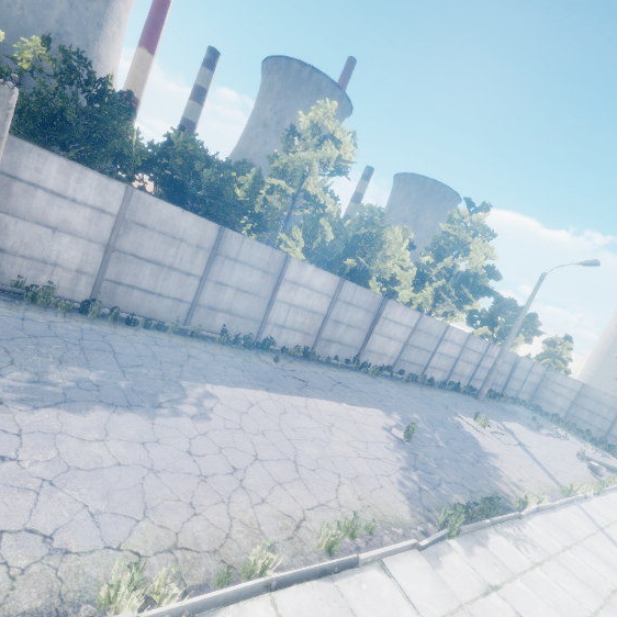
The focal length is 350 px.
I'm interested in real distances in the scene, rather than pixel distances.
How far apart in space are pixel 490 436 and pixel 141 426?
14423mm

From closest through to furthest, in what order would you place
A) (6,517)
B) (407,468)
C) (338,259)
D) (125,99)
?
(6,517), (407,468), (125,99), (338,259)

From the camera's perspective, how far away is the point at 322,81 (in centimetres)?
8089

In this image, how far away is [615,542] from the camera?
376 inches

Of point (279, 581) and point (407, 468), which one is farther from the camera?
point (407, 468)

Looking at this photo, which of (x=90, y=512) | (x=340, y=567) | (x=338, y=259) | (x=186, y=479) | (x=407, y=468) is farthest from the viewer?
(x=338, y=259)

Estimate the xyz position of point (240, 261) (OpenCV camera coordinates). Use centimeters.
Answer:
(-243, -168, 1279)

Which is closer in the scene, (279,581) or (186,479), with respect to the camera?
(279,581)

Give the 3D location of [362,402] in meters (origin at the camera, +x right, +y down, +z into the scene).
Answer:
(1.95, 3.35, 12.43)

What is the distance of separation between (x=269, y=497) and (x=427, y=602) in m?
2.69

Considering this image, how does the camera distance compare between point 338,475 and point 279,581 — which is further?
point 338,475

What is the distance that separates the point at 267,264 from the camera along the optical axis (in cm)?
1339

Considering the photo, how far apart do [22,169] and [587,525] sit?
59.4ft

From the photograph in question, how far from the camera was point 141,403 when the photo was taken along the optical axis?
679cm

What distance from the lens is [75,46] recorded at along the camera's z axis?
57.7m

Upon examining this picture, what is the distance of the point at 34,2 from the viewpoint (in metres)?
53.6

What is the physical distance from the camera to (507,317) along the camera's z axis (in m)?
30.8

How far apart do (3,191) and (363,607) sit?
11.5m

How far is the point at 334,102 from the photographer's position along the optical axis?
624 inches

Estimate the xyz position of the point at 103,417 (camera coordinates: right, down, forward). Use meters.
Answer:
(-3.46, 1.85, 5.94)

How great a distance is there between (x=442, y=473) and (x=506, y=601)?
12.5 feet

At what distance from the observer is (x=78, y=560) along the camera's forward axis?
11.8 feet

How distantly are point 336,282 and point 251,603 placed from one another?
41.0 feet
